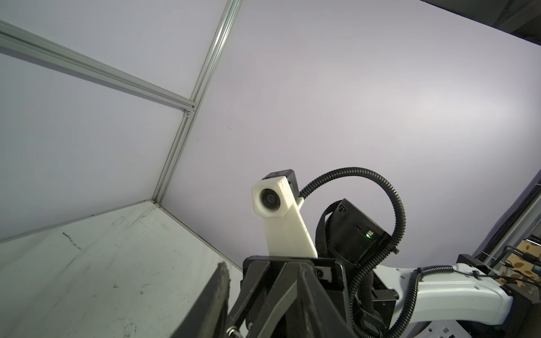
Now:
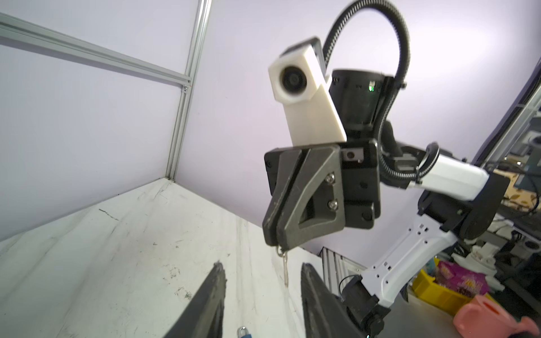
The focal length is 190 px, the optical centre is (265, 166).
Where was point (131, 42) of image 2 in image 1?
[137, 62]
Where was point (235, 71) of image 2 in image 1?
[241, 104]
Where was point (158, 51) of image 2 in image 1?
[165, 74]
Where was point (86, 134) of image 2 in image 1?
[66, 149]
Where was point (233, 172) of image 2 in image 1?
[224, 206]
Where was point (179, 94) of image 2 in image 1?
[180, 118]
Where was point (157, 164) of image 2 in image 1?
[144, 187]
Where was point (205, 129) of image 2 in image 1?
[202, 156]
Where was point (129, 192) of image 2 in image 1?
[105, 215]
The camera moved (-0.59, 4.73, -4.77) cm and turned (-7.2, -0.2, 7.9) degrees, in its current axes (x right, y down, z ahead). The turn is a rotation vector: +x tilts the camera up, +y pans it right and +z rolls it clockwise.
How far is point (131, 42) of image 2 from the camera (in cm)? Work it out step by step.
Same point in image 1: (137, 62)
Lens distortion: small, but non-square pixels can throw off triangulation
Depth ≈ 49.0 cm
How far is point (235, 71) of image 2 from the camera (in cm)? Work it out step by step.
Same point in image 1: (241, 104)
Lens distortion: small, but non-square pixels can throw off triangulation
Depth ≈ 70.2 cm
